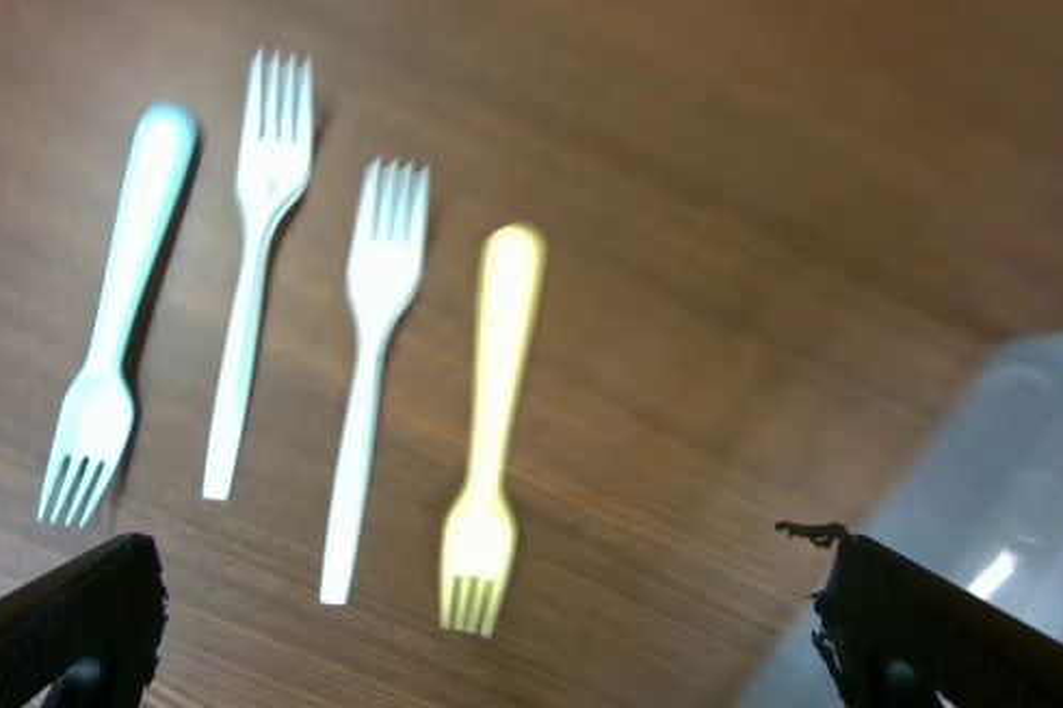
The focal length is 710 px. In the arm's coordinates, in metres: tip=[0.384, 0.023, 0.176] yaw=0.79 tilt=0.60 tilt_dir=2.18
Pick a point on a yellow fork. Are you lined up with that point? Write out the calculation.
Yellow fork: pixel (481, 525)
Going straight down, the gripper lands at: (438, 466)
Gap right in the picture ~ 0.017 m
Gap up in the picture ~ -0.023 m
Picture right, in the arm's axes = (cos(yaw), sin(yaw)) = (cos(0.79), sin(0.79)) = (0.704, 0.710)
Picture up, in the arm's axes = (-sin(yaw), cos(yaw)) = (-0.710, 0.704)
Move = gap right * picture right + gap up * picture up = 0.017 * (0.704, 0.710) + (-0.023) * (-0.710, 0.704) = (0.028, -0.004) m
Target = tip + move = (0.384, 0.023) + (0.028, -0.004) = (0.412, 0.019) m
Length of the move = sqrt(0.028**2 + (-0.004)**2) = 0.028 m
Lined up (within 0.02 m)? 0.028 >= 0.02, so no
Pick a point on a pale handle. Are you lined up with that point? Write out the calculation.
Pale handle: pixel (514, 250)
Going straight down, the gripper lands at: (438, 466)
Gap right in the picture ~ 0.029 m
Gap up in the picture ~ 0.087 m
Picture right, in the arm's axes = (cos(yaw), sin(yaw)) = (cos(0.79), sin(0.79)) = (0.704, 0.710)
Picture up, in the arm's axes = (-sin(yaw), cos(yaw)) = (-0.710, 0.704)
Move = gap right * picture right + gap up * picture up = 0.029 * (0.704, 0.710) + 0.087 * (-0.710, 0.704) = (-0.041, 0.082) m
Target = tip + move = (0.384, 0.023) + (-0.041, 0.082) = (0.343, 0.105) m
Length of the move = sqrt((-0.041)**2 + 0.082**2) = 0.092 m
Lined up (within 0.02 m)? 0.092 >= 0.02, so no
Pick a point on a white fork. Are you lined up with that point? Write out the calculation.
White fork: pixel (395, 202)
Going straight down, the gripper lands at: (438, 466)
Gap right in the picture ~ -0.020 m
Gap up in the picture ~ 0.104 m
Picture right, in the arm's axes = (cos(yaw), sin(yaw)) = (cos(0.79), sin(0.79)) = (0.704, 0.710)
Picture up, in the arm's axes = (-sin(yaw), cos(yaw)) = (-0.710, 0.704)
Move = gap right * picture right + gap up * picture up = -0.020 * (0.704, 0.710) + 0.104 * (-0.710, 0.704) = (-0.088, 0.059) m
Target = tip + move = (0.384, 0.023) + (-0.088, 0.059) = (0.296, 0.082) m
Length of the move = sqrt((-0.088)**2 + 0.059**2) = 0.106 m
Lined up (within 0.02 m)? 0.106 >= 0.02, so no
